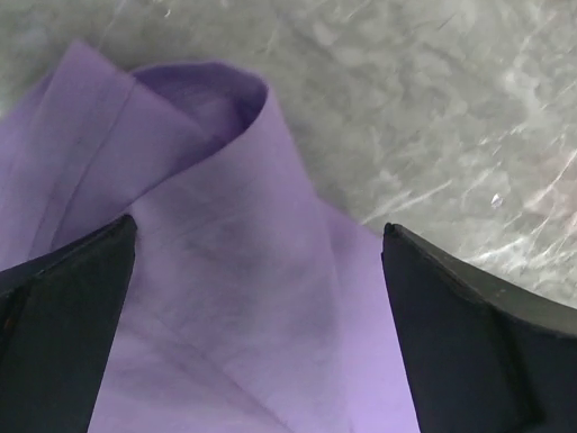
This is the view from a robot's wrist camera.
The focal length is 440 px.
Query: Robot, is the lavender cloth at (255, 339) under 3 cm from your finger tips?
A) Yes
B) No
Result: B)
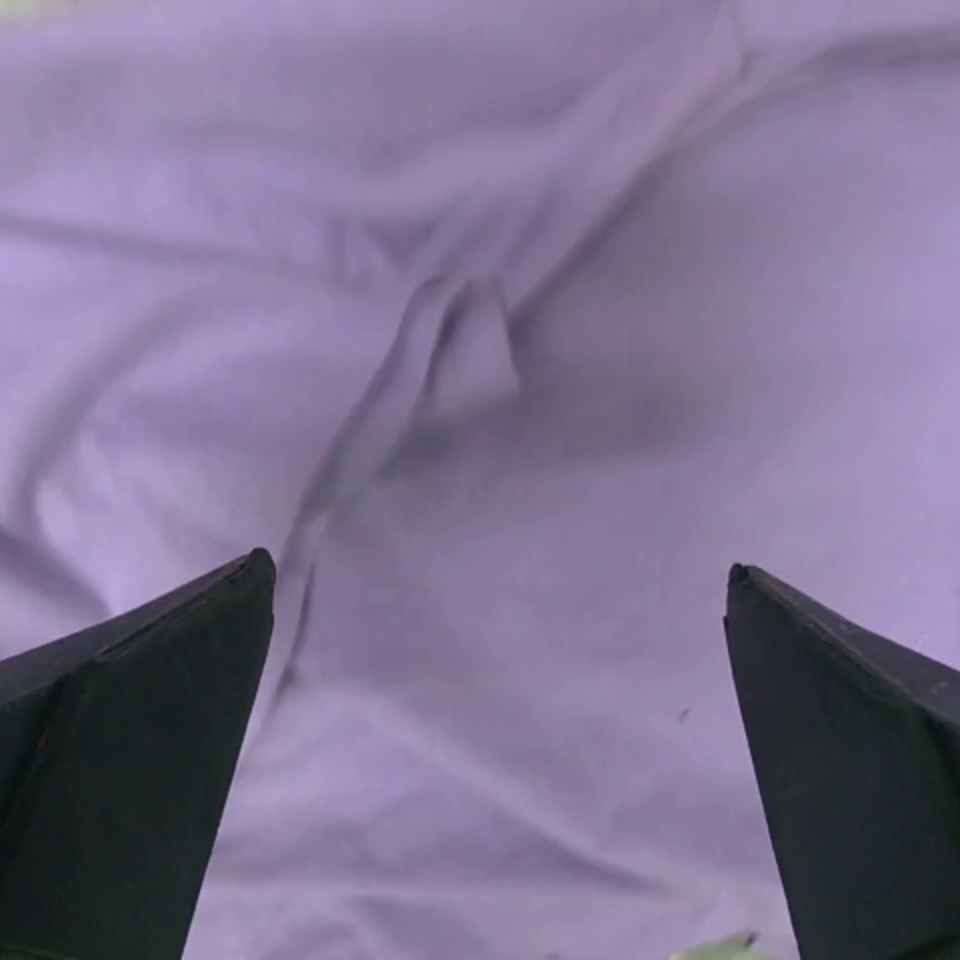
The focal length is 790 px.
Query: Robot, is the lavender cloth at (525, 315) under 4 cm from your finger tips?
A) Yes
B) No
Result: B)
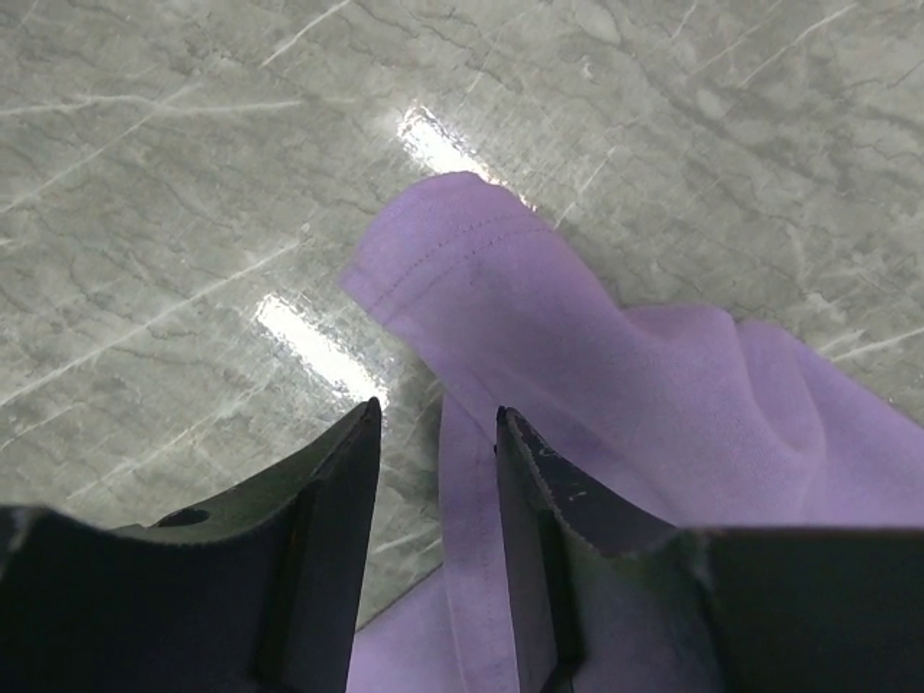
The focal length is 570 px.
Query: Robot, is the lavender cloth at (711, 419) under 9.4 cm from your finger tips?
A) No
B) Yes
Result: B)
